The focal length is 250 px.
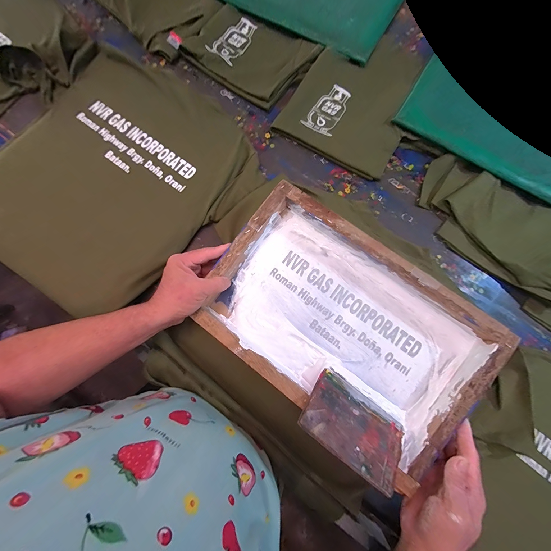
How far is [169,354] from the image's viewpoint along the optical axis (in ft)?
1.455

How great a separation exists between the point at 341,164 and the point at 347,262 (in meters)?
0.238

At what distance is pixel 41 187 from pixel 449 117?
0.837 metres

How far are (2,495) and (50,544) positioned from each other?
0.173 feet

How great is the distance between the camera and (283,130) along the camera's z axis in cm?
54.5

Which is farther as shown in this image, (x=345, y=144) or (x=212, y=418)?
(x=345, y=144)

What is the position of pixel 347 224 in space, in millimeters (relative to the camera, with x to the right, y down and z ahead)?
(115, -81, 404)

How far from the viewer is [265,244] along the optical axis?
0.456 m

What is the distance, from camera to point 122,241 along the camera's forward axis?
1.521ft

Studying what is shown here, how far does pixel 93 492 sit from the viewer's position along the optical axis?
0.218 meters

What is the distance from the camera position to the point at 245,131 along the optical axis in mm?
551

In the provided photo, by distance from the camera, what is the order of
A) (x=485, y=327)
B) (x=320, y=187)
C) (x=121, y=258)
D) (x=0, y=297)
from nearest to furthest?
(x=485, y=327)
(x=121, y=258)
(x=320, y=187)
(x=0, y=297)

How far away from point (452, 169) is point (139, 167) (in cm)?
64.5

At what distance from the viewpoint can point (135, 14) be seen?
0.573 m

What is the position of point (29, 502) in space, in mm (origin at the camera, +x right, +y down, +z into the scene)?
(-186, 172, 191)

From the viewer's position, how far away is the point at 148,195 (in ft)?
1.616

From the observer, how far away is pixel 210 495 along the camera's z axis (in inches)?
10.72

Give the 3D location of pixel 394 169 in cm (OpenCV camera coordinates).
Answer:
(25.7, -22.8, 54.2)

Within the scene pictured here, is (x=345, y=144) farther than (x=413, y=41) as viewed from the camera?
No

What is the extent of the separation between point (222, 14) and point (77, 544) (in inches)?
34.91

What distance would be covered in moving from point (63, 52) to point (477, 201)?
0.916 m

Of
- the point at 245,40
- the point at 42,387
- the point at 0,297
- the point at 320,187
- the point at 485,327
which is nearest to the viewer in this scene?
the point at 42,387

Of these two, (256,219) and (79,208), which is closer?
(256,219)
